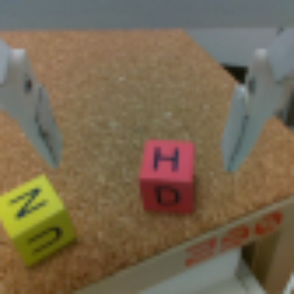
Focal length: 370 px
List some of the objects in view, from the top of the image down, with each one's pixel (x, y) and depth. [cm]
red letter cube: [169, 166], 24.4 cm
yellow letter cube: [33, 215], 22.5 cm

